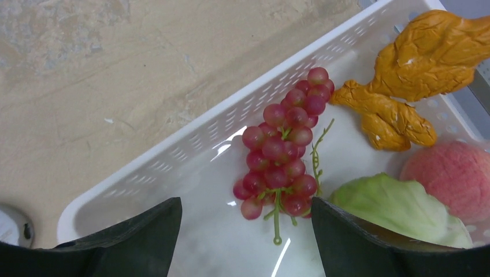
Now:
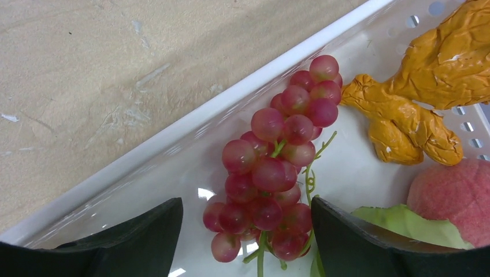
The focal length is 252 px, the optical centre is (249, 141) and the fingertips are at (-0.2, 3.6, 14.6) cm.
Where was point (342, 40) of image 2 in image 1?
[331, 55]
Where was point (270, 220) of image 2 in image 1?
[279, 181]
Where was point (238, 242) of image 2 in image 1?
[260, 203]
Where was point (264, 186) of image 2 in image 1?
[269, 155]
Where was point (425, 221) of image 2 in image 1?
[397, 182]
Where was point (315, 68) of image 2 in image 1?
[310, 77]
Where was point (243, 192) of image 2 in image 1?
[259, 163]
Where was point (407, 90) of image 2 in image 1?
[382, 89]
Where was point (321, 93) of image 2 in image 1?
[313, 92]
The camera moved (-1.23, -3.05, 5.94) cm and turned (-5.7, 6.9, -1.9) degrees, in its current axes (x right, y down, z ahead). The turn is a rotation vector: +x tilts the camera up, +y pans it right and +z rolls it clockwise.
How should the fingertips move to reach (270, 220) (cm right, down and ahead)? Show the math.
In image 1: (279, 181)
Lens distortion: small
With the camera's turn undone = (279, 181) rotated by (5.7, -6.9, 1.9) degrees = (247, 156)
Parallax in y = 156 - 220 = -64 px
Pixels from centre = 156 - 141 = 15 px
Depth = (focal length * move down - pixels from centre * move ahead) / parallax = (252 * (-3.05) - 15 * 5.94) / (-64) = (-768.6 - 89.1) / (-64) = -857.7 / (-64) = 13.4 cm
Right of the camera = (x - centre x) * depth / focal length = (270 - 249) * 13.4 / 252 = 1.1 cm
Down from the camera = (y - centre y) * depth / focal length = (220 - 141) * 13.4 / 252 = 4.2 cm
From the fingertips = (right, down, depth) - fingertips = (1.1, 4.2, 13.4) - (-0.2, 3.6, 14.6) = (1.3, 0.6, -1.2) cm
Would closing now pinch that exact spot? yes
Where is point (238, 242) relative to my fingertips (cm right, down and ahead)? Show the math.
In image 1: (260, 203)
Lens distortion: small
With the camera's turn undone = (260, 203) rotated by (5.7, -6.9, 1.9) degrees = (228, 177)
Parallax in y = 177 - 242 = -65 px
Pixels from centre = 177 - 141 = 36 px
Depth = (focal length * move down - pixels from centre * move ahead) / parallax = (252 * (-3.05) - 36 * 5.94) / (-65) = (-768.6 - 213.84) / (-65) = -982.44 / (-65) = 15.1 cm
Right of the camera = (x - centre x) * depth / focal length = (238 - 249) * 15.1 / 252 = -0.7 cm
Down from the camera = (y - centre y) * depth / focal length = (242 - 141) * 15.1 / 252 = 6.1 cm
From the fingertips = (right, down, depth) - fingertips = (-0.7, 6.1, 15.1) - (-0.2, 3.6, 14.6) = (-0.5, 2.5, 0.5) cm
Would closing now pinch that exact spot? no
